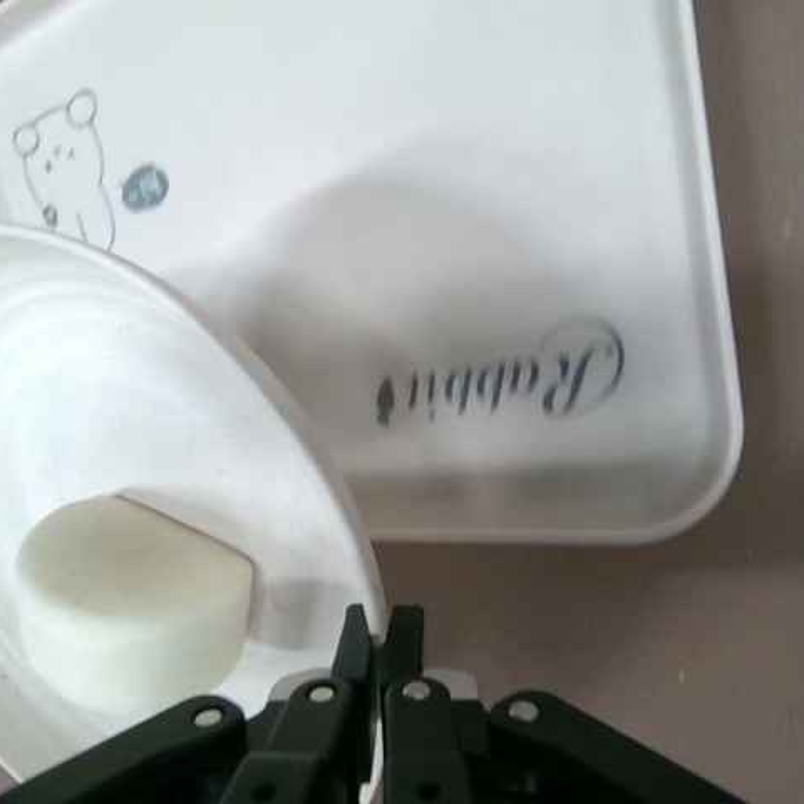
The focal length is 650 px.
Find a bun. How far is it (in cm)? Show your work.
Location: (131, 595)
Opposite edges: (17, 561), (236, 663)
Apparent size = sqrt((236 - 17)**2 + (663 - 561)**2) = 242 px
Actual size ~ 6.3 cm
Distance = focal length * actual size / apparent size = 650 * 6.3 / 242 = 16.9 cm
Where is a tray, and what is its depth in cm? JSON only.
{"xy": [439, 218], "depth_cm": 20.1}
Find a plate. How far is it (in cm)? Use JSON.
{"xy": [72, 417], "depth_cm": 19.4}
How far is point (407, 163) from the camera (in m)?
0.202
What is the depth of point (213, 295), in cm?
25.4
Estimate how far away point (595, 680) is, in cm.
21.7
